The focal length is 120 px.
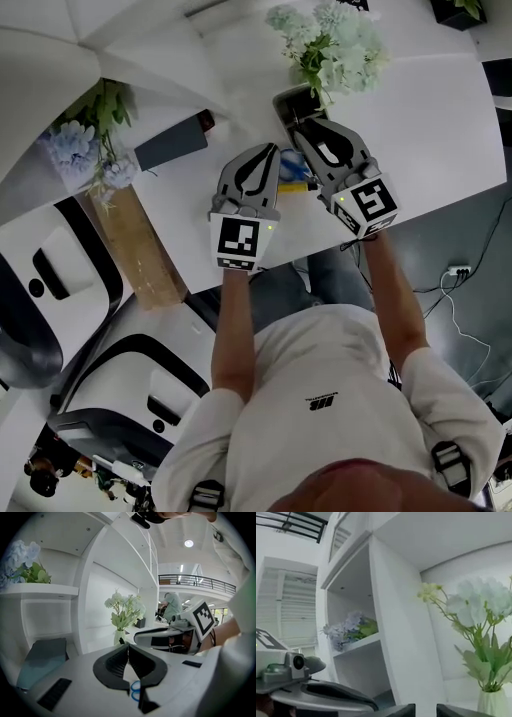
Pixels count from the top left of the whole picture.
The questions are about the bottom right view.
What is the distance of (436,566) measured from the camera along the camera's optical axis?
420 millimetres

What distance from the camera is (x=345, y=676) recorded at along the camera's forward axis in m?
0.390

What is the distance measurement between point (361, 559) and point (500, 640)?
0.473m

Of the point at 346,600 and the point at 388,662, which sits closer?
the point at 388,662

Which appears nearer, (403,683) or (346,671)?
(403,683)

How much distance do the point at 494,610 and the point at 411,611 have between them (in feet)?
0.782

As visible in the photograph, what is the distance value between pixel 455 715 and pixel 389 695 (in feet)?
1.156

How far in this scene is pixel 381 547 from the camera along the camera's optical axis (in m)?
0.308

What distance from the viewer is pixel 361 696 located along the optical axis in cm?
11.6

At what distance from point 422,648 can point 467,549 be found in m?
0.365

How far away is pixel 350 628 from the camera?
36.1 cm

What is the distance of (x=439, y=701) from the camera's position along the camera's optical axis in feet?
0.849

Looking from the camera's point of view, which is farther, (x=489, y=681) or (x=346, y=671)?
(x=346, y=671)

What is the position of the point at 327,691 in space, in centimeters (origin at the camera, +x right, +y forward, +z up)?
(-8.0, 13.5, -9.1)

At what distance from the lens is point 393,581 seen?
0.297 metres

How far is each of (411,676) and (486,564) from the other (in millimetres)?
415

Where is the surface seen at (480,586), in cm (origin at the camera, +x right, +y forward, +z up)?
(8.0, 8.2, 3.0)

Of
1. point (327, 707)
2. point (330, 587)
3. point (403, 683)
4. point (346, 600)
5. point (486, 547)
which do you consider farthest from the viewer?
point (346, 600)

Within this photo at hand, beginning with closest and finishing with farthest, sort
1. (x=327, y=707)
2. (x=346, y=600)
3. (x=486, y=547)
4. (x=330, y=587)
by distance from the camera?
(x=327, y=707), (x=486, y=547), (x=330, y=587), (x=346, y=600)

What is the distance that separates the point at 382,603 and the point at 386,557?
0.138 metres

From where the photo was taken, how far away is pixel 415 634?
290mm

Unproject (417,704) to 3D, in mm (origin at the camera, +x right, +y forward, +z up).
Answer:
(60, 199, -192)

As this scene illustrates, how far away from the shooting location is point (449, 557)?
1.223 feet
